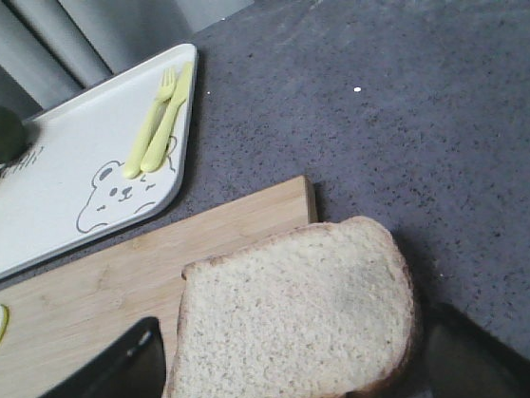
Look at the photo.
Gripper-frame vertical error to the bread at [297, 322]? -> 6.3 cm down
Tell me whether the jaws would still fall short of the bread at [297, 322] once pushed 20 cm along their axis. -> no
